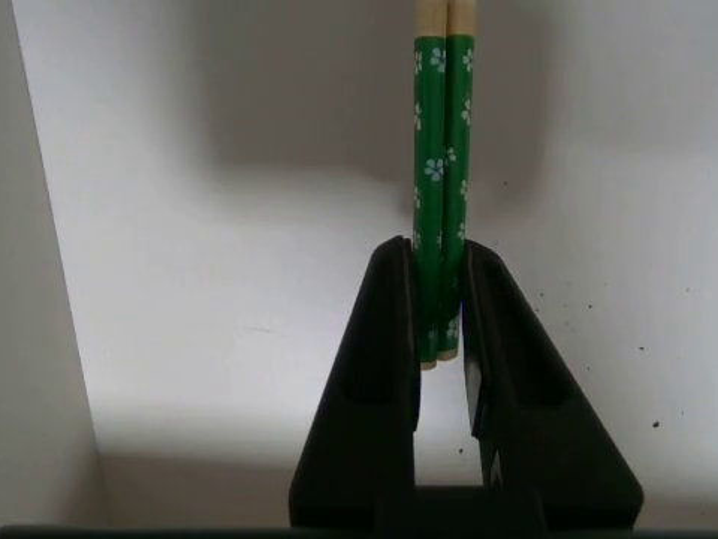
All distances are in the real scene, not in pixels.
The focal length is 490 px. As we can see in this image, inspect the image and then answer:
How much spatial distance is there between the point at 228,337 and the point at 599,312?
0.131 meters

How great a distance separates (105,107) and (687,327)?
0.197 meters

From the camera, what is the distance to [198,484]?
22.3 centimetres

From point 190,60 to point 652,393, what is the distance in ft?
0.625

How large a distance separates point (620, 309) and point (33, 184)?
192 millimetres

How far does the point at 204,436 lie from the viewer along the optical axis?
209 millimetres

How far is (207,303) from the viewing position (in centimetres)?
17.6

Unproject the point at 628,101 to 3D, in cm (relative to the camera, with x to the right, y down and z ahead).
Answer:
(7.3, -4.6, 12.6)

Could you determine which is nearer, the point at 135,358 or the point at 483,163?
the point at 483,163

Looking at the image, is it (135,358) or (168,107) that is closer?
(168,107)

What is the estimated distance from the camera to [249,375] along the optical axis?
19.1 centimetres

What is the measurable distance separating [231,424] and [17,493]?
70 mm

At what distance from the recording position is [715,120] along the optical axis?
4.94 inches

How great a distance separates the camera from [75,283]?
17.8cm

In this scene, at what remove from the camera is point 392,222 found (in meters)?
0.153

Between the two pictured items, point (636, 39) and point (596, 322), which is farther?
point (596, 322)

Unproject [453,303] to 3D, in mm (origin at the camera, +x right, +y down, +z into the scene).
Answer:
(24, 8, 121)

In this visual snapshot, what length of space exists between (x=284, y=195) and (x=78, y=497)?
0.152 meters

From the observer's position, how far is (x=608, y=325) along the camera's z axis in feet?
0.532

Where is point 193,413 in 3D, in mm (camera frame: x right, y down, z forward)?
(-66, 58, 203)

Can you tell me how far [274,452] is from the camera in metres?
0.211
